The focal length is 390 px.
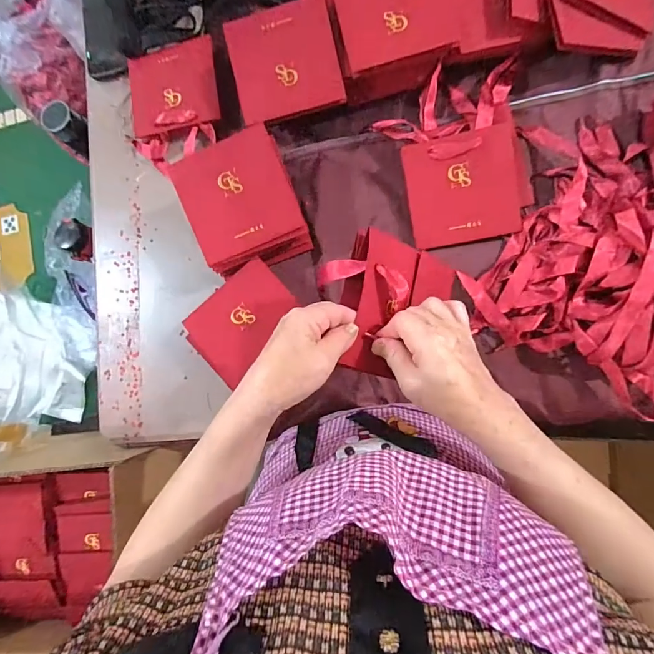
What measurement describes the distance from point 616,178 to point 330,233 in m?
0.38

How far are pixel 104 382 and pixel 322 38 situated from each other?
587 millimetres

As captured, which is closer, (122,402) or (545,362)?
(545,362)

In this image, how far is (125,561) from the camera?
13.11 inches

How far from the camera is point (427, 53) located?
0.51 meters

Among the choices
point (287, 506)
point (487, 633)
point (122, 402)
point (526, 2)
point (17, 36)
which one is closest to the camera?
point (487, 633)

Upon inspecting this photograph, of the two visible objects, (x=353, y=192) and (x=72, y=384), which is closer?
(x=353, y=192)

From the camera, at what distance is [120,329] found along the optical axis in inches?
23.82

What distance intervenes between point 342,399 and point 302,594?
0.34 m

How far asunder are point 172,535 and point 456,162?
0.53 meters

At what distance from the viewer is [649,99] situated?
1.708 ft

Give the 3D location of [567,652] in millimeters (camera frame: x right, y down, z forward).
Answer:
(112, 151, 181)

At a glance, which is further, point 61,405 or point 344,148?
point 61,405

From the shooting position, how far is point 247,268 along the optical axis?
1.740 ft

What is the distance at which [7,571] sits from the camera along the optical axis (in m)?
0.78

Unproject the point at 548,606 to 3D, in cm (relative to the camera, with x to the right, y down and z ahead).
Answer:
(11.3, 14.2, 19.8)

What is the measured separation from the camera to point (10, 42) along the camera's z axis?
71.8 centimetres

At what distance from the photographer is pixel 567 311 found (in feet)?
1.60

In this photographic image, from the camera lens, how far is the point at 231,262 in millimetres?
523

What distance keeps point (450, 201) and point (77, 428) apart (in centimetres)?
94.0

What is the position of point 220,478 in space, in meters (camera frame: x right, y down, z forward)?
(-0.089, 0.127, 0.324)

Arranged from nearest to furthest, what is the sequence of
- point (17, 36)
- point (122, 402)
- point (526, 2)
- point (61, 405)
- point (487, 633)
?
1. point (487, 633)
2. point (526, 2)
3. point (122, 402)
4. point (17, 36)
5. point (61, 405)

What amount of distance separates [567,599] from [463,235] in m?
0.43
